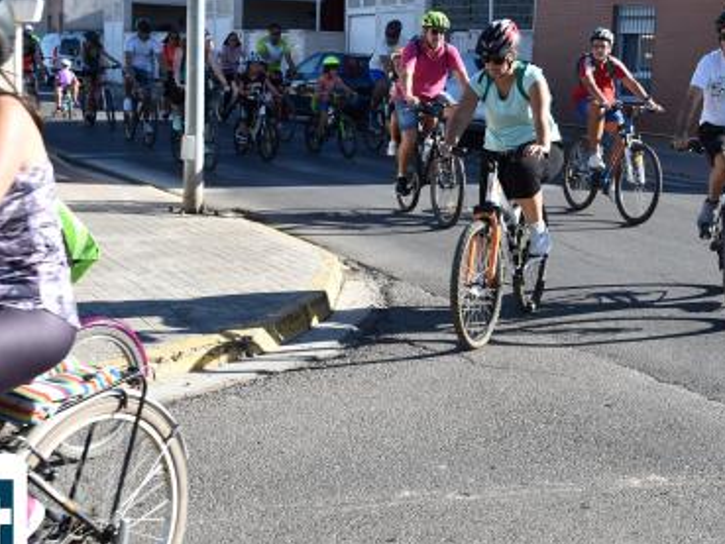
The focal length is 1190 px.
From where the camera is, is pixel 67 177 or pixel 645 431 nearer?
pixel 645 431

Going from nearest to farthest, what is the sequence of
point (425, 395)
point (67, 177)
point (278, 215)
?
1. point (425, 395)
2. point (278, 215)
3. point (67, 177)

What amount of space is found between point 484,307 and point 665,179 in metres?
11.0

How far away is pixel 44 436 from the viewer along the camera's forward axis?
10.3 ft

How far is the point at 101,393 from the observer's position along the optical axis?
3272 mm

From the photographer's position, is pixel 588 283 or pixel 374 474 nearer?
pixel 374 474

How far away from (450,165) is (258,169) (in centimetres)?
576

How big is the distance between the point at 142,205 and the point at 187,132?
3.71ft

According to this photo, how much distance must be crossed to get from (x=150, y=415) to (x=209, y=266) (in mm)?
5431

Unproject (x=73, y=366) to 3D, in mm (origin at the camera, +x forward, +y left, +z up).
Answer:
(3456, 825, -269)

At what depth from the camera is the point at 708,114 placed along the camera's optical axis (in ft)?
27.1

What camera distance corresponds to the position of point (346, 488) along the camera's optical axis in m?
4.70

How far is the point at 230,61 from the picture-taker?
64.4ft

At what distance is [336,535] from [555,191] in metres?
10.8

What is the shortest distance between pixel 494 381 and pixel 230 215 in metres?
6.12

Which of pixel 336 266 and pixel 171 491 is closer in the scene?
pixel 171 491

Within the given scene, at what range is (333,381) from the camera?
627 cm

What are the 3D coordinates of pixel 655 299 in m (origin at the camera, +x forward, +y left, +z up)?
(8.23, -2.05, -0.19)

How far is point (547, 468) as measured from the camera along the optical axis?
489cm

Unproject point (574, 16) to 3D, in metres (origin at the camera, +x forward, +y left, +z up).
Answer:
(27.63, -4.99, 6.01)

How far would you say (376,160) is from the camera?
18695 mm

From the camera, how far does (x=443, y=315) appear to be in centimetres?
779

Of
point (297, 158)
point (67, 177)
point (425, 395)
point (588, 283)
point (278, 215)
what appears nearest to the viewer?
point (425, 395)
